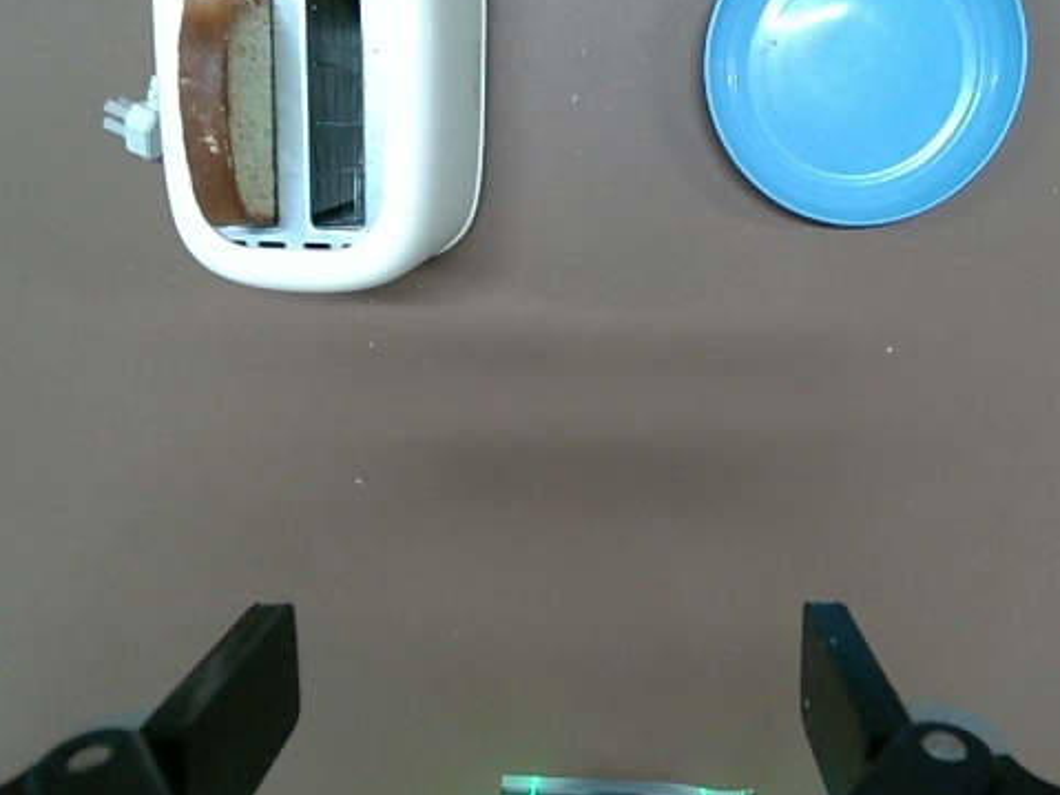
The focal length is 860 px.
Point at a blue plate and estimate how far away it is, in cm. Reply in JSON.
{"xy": [868, 34], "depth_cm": 53.5}
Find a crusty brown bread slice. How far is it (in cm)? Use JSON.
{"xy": [229, 34], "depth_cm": 34.7}
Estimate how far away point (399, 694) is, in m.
0.64
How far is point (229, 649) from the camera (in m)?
0.13
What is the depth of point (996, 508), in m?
0.61
